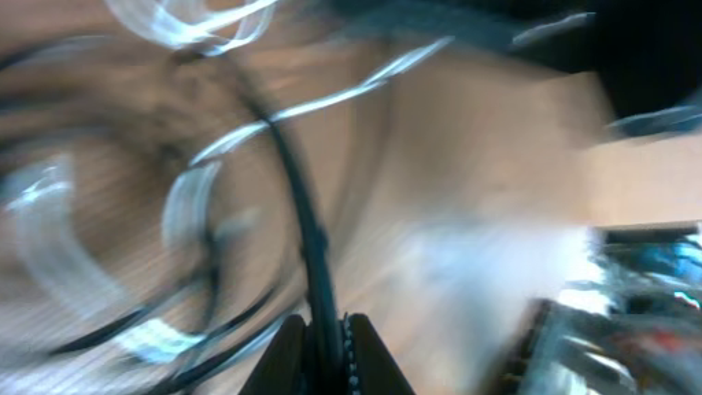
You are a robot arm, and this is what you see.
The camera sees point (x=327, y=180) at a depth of 0.33 metres.
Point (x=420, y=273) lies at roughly 0.41 metres from the camera.
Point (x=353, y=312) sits 0.34 metres from the camera.
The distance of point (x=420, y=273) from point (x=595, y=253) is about 0.57 metres.
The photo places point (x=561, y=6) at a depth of 0.12 metres.
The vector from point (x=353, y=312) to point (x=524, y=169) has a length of 0.38 metres.
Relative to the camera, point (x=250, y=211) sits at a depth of 0.28 metres.
